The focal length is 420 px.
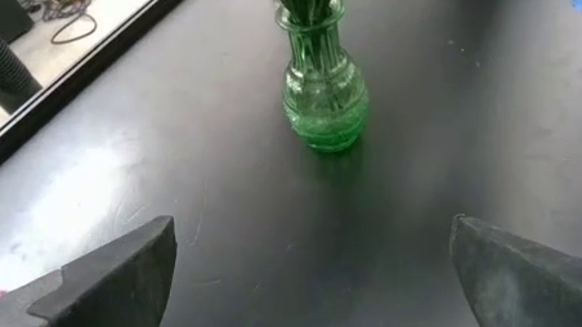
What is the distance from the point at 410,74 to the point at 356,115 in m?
0.114

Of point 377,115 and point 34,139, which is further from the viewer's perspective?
point 34,139

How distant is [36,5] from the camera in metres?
2.603

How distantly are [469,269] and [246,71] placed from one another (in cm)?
41.0

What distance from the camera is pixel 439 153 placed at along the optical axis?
13.98 inches

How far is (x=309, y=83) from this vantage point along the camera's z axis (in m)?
0.321

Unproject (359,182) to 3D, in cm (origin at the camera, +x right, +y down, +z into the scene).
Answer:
(5.8, 1.6, 35.4)

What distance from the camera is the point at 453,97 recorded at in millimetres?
390

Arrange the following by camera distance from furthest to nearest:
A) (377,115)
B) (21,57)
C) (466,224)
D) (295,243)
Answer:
(21,57)
(377,115)
(295,243)
(466,224)

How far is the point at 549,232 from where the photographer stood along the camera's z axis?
0.297m

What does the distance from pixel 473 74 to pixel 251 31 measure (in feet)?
0.876

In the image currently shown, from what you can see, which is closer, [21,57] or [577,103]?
[577,103]

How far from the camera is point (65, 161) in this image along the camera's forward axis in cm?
44.4

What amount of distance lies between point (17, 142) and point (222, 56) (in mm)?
264

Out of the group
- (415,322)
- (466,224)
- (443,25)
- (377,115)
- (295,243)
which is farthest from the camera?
(443,25)

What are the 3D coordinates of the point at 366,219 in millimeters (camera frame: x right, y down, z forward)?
(59, 44, 331)

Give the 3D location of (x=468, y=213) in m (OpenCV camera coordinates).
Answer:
(0.133, 0.037, 0.318)

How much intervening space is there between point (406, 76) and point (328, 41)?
14.8cm

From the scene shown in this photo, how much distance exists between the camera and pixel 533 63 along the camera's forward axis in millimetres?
395

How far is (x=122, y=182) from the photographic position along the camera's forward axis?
0.409 m

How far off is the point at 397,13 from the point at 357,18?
0.046m

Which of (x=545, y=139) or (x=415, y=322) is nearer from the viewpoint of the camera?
(x=415, y=322)

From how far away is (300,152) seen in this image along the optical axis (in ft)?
1.270
